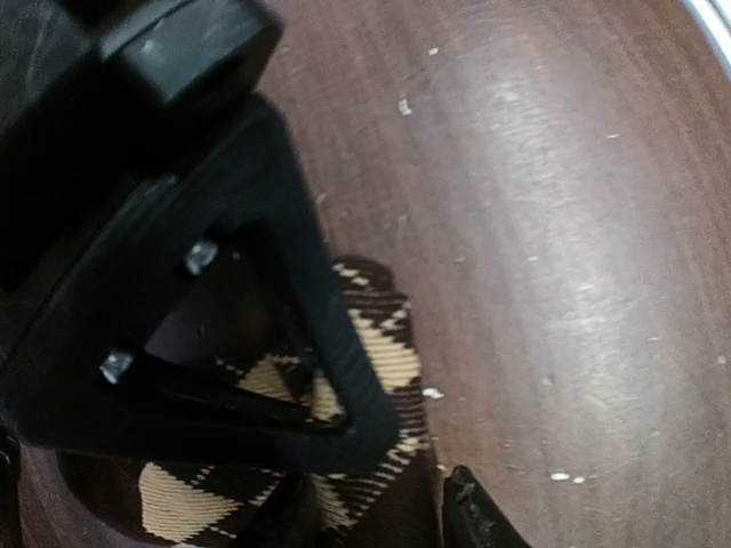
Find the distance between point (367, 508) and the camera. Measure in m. 0.092 m.
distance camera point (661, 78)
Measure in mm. 97 mm.
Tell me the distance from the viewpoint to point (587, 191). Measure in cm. 10.1 cm.
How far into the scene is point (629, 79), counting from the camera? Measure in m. 0.099 m.
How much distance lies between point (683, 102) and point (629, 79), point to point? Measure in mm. 23 mm.
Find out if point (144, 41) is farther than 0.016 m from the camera Yep.
